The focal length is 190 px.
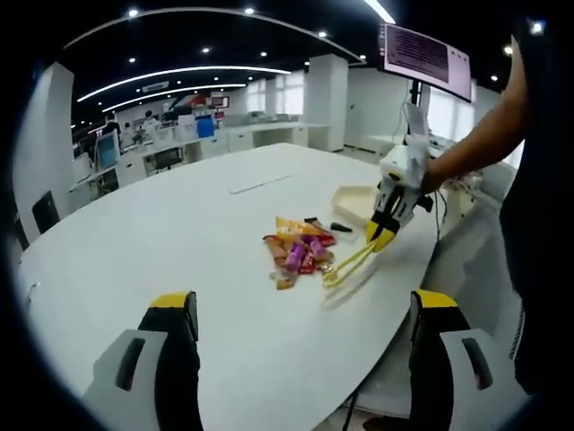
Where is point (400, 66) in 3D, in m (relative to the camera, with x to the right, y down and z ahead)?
(0.511, -0.749, 0.660)

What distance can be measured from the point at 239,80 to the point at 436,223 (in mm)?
7385

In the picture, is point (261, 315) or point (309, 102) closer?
point (261, 315)

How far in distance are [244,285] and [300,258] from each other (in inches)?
4.33

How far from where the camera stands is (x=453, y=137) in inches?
117.38

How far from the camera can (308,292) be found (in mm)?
287

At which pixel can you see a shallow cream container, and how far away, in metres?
(354,202), 0.555 metres

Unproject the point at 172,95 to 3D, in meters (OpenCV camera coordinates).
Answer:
(-4.489, -4.060, 4.512)

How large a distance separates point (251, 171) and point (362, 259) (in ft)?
2.15

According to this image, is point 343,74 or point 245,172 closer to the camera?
point 245,172

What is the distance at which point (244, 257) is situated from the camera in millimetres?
351

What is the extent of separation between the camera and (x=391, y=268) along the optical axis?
1.072ft

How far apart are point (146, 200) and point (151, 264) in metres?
0.41

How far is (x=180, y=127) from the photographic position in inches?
74.07

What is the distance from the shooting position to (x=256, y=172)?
2.577ft

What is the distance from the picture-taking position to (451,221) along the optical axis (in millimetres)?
1807

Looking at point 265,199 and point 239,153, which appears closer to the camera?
point 265,199

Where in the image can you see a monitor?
[426,56]

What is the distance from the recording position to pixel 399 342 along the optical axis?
0.21 metres

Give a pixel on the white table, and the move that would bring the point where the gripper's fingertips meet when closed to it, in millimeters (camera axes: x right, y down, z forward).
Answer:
(178, 233), offset (-304, 4, 276)
